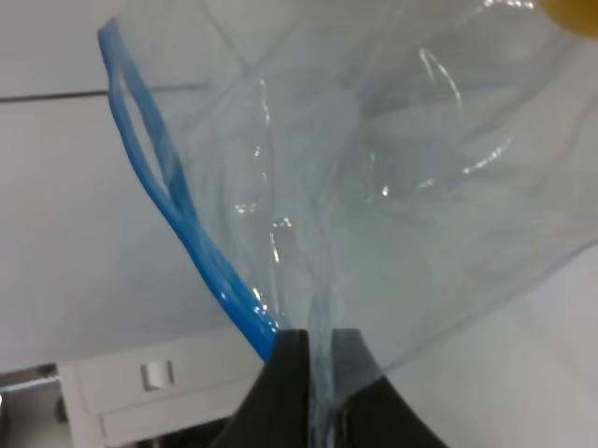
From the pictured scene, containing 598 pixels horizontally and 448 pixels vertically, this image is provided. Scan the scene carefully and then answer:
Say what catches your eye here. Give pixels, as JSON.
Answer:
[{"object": "blue strip", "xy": [201, 257]}]

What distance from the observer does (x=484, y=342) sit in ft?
0.959
